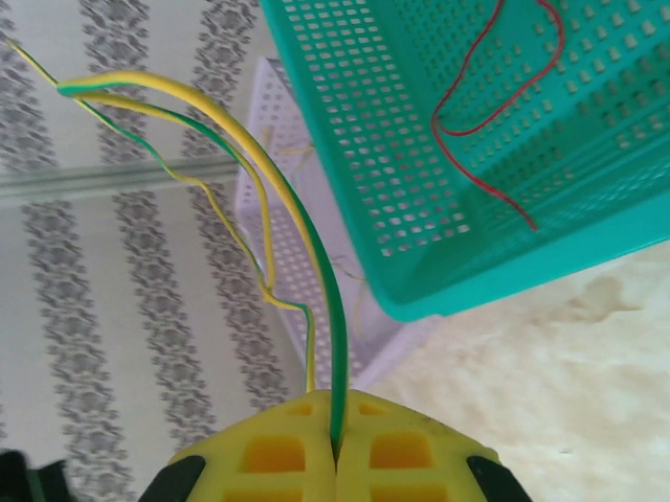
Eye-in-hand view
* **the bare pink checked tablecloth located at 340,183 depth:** not in the image
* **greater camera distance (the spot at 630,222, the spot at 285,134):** the spot at 285,134
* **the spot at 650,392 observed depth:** 252 millimetres
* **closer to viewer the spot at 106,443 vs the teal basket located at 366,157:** the teal basket located at 366,157
